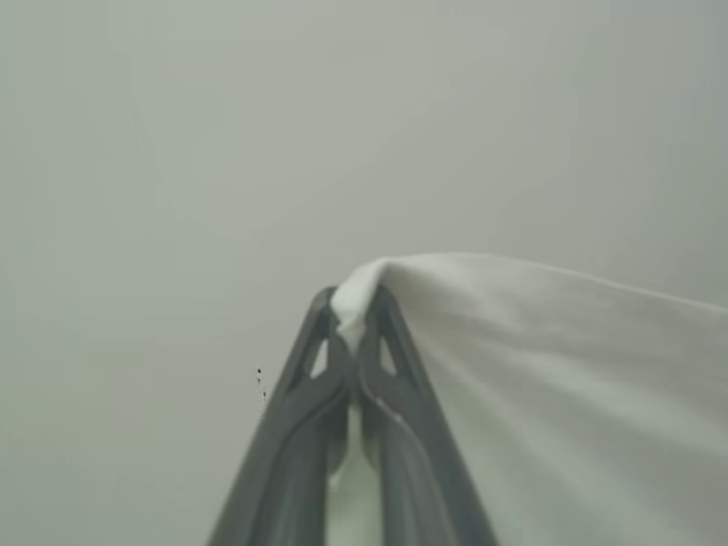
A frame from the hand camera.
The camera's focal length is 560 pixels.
In this picture, how far from the camera is point x=41, y=239? In centimeters, please.
=> ~57.8 centimeters
Looking at this photo, what's the depth of point x=428, y=69? In centimeters, please.
=> ~74.3 centimeters
Is point x=45, y=343 out past 100 centimeters from the camera? (Y/N)
=> N
